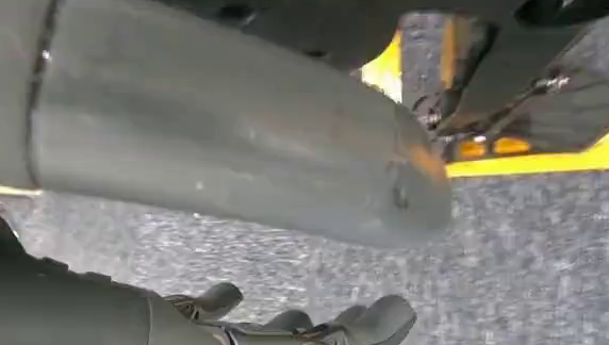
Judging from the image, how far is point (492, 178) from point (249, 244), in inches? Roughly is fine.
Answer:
around 18 inches
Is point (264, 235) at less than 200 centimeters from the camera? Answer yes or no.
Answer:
yes
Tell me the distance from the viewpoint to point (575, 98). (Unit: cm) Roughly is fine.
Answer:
around 58 centimeters
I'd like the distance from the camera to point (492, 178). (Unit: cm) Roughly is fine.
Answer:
around 65 centimeters
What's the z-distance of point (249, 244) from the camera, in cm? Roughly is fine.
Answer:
around 89 centimeters
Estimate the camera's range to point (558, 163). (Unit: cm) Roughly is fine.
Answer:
around 60 centimeters
